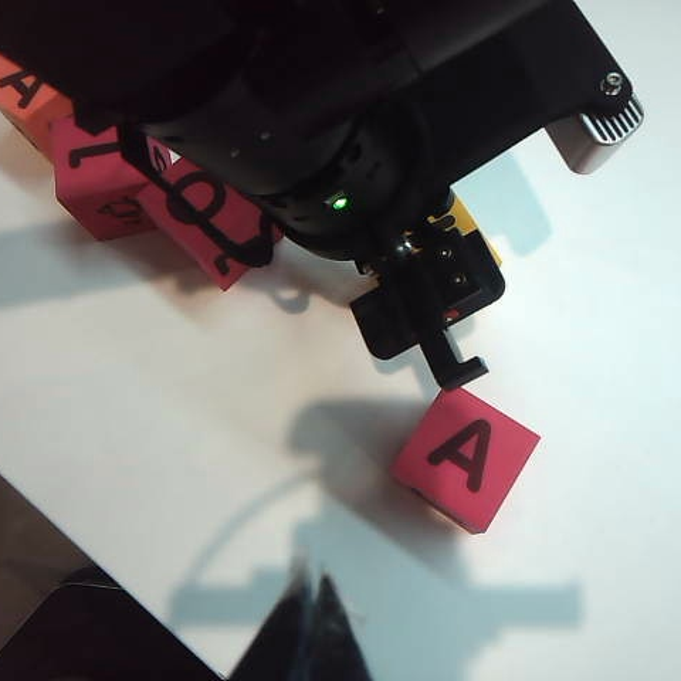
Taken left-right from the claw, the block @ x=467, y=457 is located 4.8 cm to the right.
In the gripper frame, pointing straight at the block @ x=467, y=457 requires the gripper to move down.
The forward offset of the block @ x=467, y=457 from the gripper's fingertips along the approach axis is 16.2 cm.
